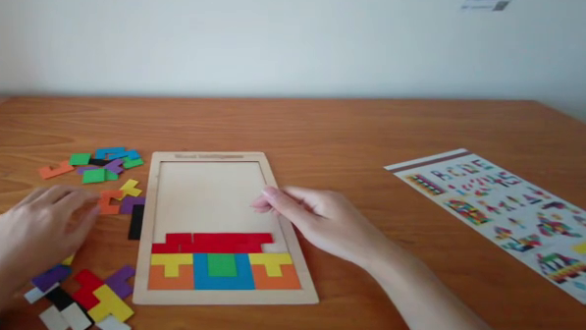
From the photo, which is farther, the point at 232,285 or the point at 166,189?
the point at 166,189

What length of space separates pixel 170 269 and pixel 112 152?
25.4cm

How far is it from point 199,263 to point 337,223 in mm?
152

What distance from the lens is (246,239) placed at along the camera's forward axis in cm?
37.0

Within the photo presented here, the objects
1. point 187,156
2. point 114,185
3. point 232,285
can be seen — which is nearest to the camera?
point 232,285

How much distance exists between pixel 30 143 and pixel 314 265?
479 mm

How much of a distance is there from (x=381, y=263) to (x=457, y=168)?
34.1cm

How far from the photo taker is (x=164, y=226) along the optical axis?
351 mm

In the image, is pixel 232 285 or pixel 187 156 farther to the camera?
pixel 187 156

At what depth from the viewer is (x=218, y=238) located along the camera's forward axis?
36.1 cm

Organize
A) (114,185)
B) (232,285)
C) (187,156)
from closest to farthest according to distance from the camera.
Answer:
1. (232,285)
2. (114,185)
3. (187,156)

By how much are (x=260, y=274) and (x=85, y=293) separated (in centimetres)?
17.7

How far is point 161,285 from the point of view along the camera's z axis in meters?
0.300

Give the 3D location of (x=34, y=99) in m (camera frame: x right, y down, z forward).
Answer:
(-0.531, -0.177, 0.499)

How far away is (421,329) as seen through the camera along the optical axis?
31.4cm

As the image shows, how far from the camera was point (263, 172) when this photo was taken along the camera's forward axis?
0.473m

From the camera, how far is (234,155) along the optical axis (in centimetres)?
48.6

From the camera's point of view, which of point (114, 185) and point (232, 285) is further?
point (114, 185)

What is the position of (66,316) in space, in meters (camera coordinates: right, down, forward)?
(-0.202, 0.188, 0.251)

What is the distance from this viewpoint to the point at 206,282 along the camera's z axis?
318mm

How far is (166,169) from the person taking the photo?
1.402ft

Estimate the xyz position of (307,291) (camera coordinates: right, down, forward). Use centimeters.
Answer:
(0.8, 16.3, 34.5)

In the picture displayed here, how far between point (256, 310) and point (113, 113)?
1.556ft
